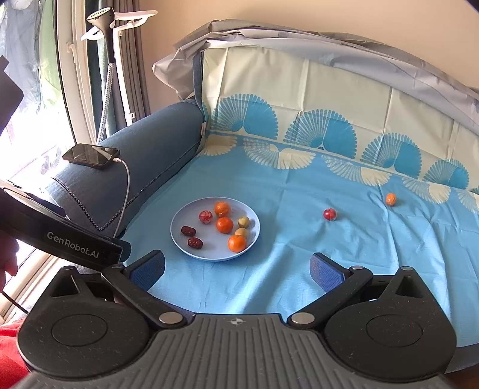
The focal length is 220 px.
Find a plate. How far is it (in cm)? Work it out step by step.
Pixel: (215, 250)
Edges: (170, 229), (259, 229)
Span in pixels = 259 − 170 = 89 px
Real span ≈ 20.1 cm
Distance from the camera = focal length × real span ÷ span in pixels = 220 × 20.1 ÷ 89 = 49.7 cm
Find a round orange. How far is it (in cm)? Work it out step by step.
Pixel: (236, 242)
Edges: (227, 244), (246, 244)
Span in pixels = 246 − 227 = 19 px
Real span ≈ 3.9 cm
Distance from the camera = focal length × real span ÷ span in pixels = 220 × 3.9 ÷ 19 = 45.2 cm
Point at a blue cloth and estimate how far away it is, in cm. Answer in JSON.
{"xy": [238, 285], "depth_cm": 40.5}
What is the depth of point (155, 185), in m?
0.623
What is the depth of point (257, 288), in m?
0.389
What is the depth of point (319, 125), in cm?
74.9
